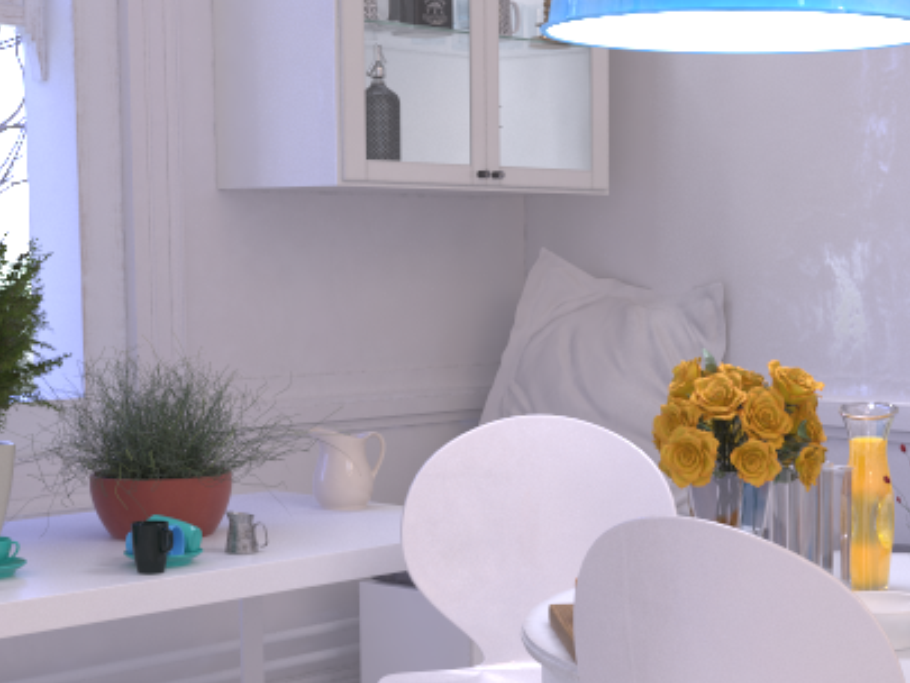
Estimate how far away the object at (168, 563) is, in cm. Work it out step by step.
Edges: (123, 558), (201, 554)
True size ≈ 12.1 cm
Apparent size = √((201 - 123)² + (558 - 554)²) = 78 px
Focal length ≈ 1990 px
Depth = focal length × true size / apparent size = 1990 × 12.1 / 78 = 308.7 cm
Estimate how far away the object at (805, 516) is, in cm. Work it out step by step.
Edges: (843, 465), (844, 583)
True size ≈ 16.2 cm
Apparent size = √((844 - 843)² + (583 - 465)²) = 118 px
Depth = focal length × true size / apparent size = 1990 × 16.2 / 118 = 273.2 cm
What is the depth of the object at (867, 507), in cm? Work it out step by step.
Edges: (867, 401), (866, 590)
True size ≈ 26.6 cm
Apparent size = √((867 - 866)² + (590 - 401)²) = 189 px
Depth = focal length × true size / apparent size = 1990 × 26.6 / 189 = 280.1 cm
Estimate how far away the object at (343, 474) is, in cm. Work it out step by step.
Edges: (333, 429), (333, 510)
True size ≈ 15.4 cm
Apparent size = 510 - 429 = 81 px
Depth = focal length × true size / apparent size = 1990 × 15.4 / 81 = 378.3 cm
